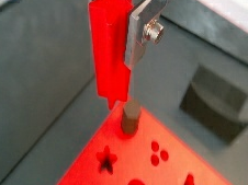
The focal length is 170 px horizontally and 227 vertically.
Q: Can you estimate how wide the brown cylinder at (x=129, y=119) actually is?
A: about 0.029 meters
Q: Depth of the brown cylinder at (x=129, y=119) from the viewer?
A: about 0.301 meters
